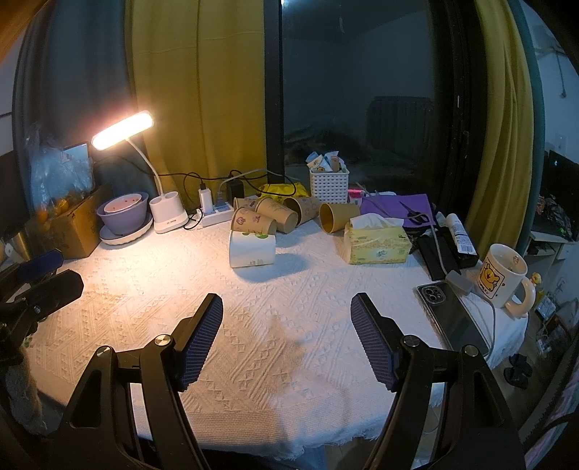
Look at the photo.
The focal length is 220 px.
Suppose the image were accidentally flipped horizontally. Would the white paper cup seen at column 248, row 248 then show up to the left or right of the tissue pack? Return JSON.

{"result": "right"}

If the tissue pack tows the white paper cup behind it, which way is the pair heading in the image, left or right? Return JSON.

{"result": "right"}

